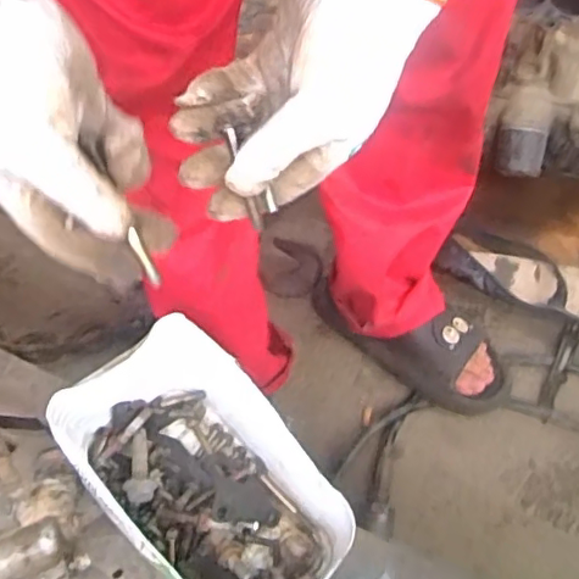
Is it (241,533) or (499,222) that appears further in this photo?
(499,222)

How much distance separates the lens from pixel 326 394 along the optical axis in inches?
34.22

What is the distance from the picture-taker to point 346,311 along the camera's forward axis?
0.834 meters

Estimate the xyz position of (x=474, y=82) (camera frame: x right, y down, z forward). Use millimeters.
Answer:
(154, -172, 587)

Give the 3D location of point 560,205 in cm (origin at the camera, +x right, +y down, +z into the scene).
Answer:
(40.0, -12.4, 103.5)

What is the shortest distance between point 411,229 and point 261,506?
0.351 metres

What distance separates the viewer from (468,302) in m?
0.939

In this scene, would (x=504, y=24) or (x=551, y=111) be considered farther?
(x=551, y=111)

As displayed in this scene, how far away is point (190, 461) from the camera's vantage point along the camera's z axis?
1.748 feet

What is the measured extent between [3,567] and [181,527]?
0.123m

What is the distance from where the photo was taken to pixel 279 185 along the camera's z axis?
413mm

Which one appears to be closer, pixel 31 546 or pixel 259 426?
pixel 31 546

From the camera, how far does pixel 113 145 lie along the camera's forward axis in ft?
1.238

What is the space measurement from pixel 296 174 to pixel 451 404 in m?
0.474

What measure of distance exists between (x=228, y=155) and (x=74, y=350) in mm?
556

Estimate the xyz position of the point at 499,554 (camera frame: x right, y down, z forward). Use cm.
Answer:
(22.9, 28.9, 74.9)

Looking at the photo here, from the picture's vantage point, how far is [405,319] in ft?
2.676

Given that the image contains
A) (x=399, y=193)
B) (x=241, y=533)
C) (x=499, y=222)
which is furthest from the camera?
(x=499, y=222)

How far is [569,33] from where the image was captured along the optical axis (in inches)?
36.20

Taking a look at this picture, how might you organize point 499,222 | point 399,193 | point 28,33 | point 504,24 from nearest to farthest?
1. point 28,33
2. point 504,24
3. point 399,193
4. point 499,222

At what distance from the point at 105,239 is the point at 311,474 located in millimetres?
203

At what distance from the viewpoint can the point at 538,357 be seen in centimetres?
88.6

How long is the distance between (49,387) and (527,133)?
75.0 centimetres
